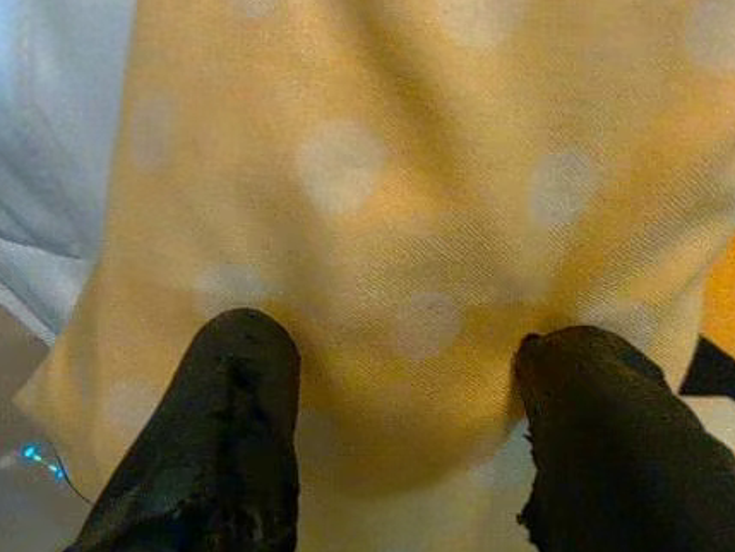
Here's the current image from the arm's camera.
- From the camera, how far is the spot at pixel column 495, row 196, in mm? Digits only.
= 89
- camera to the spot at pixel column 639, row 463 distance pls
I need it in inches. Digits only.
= 2.7
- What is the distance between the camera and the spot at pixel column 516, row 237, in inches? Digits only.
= 3.6
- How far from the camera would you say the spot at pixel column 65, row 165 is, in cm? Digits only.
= 13.8
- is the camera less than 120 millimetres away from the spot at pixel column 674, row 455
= Yes
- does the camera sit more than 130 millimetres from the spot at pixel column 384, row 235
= No
